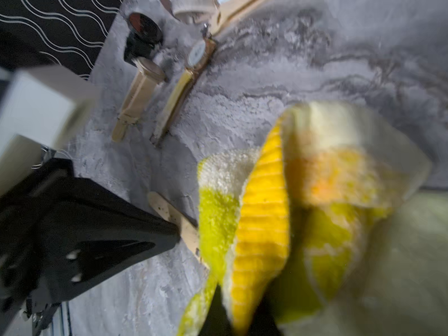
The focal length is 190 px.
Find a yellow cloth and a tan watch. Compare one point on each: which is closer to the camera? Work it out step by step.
Yellow cloth: at (286, 225), depth ≈ 6.5 cm
Tan watch: at (203, 48), depth ≈ 18.0 cm
Comparison: 6.5 < 18.0
Closer: yellow cloth
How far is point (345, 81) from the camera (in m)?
0.111
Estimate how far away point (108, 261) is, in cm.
14.0
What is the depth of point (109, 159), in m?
0.272
